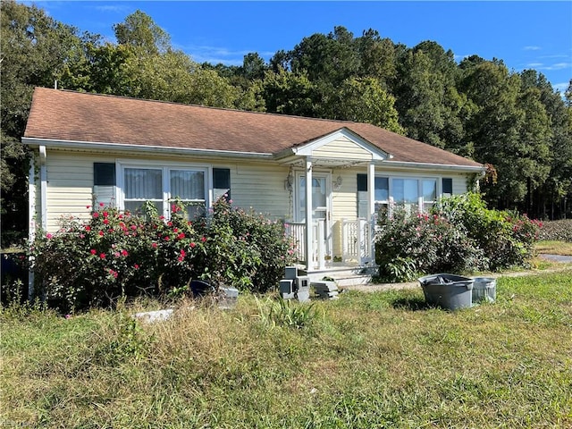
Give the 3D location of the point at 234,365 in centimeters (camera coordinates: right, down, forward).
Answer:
(-48, 140, 370)

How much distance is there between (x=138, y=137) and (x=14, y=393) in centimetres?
576

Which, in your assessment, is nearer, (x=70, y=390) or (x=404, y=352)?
(x=70, y=390)

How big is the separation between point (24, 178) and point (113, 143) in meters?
19.5

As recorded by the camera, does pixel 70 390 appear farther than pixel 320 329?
No

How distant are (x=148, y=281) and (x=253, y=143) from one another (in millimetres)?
4229

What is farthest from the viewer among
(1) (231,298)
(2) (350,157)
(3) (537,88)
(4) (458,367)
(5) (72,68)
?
(3) (537,88)

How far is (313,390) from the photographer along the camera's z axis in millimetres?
3502

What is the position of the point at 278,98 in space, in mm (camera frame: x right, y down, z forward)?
(-576, -8769, 30219)

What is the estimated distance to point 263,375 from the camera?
3.68 metres

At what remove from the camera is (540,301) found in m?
6.61

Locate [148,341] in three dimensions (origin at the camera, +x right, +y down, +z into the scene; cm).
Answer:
(-133, 124, 387)

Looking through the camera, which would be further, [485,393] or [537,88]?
[537,88]

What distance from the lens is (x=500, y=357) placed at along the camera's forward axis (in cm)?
417

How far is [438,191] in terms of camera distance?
11.4 metres

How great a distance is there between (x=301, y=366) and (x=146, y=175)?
569 centimetres

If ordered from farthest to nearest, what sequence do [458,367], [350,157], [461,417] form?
1. [350,157]
2. [458,367]
3. [461,417]

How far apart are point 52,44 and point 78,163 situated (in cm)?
2273

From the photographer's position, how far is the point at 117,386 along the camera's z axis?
3373 mm

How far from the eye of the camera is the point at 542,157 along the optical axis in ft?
98.2

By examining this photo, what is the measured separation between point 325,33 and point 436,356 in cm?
3858

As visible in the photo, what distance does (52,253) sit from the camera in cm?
640

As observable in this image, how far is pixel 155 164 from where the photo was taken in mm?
8211
